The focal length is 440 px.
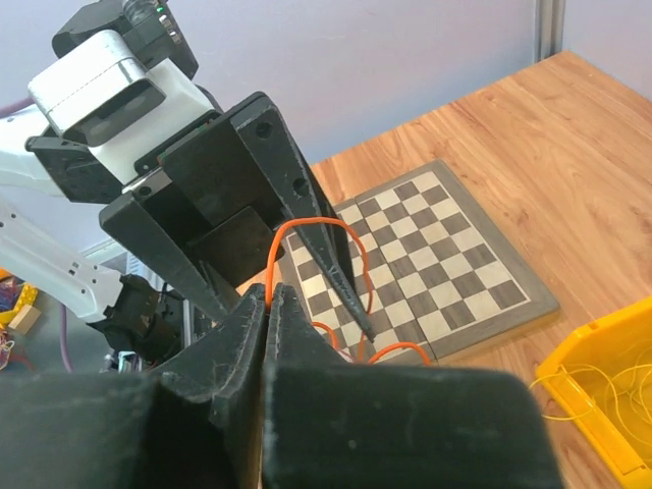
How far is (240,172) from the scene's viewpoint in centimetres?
21.8

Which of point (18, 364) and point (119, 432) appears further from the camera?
point (18, 364)

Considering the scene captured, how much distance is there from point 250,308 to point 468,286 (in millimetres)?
467

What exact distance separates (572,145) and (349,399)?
0.725 m

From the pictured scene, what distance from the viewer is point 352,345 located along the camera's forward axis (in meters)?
0.539

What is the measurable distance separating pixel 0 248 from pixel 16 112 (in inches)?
7.36

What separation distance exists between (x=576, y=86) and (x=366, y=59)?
33.1cm

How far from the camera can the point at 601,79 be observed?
0.710 metres

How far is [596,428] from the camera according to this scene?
405 millimetres

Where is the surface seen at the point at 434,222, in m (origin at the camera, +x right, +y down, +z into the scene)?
(0.147, -0.030, 0.615)

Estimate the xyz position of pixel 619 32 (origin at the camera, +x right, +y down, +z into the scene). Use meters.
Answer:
(0.412, -0.300, 0.652)

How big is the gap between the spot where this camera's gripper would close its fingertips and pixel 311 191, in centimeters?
7.8

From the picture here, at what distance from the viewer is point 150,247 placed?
20.3 cm

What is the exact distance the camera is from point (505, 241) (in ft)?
1.850

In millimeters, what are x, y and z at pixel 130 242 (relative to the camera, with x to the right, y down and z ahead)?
(-92, -1, 198)

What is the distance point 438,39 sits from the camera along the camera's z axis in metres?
0.749

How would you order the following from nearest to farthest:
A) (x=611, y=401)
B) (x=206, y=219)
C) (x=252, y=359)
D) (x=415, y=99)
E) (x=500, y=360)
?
1. (x=252, y=359)
2. (x=206, y=219)
3. (x=611, y=401)
4. (x=500, y=360)
5. (x=415, y=99)

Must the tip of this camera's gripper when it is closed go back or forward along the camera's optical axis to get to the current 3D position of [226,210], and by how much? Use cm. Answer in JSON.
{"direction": "forward", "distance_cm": 7.9}

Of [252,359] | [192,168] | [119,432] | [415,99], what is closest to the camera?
[119,432]

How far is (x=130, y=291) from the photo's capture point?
0.556m

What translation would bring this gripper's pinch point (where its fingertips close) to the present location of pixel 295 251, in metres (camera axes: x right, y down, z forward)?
(-0.026, -0.007, 0.516)

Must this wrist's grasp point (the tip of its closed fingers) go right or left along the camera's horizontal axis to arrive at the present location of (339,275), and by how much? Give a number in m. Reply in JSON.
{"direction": "right", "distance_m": 0.027}

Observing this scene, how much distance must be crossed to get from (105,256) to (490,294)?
70.8cm

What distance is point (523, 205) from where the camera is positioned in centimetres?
61.6

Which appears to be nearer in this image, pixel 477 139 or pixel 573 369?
pixel 573 369

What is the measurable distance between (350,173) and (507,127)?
0.255m

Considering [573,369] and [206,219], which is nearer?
[206,219]
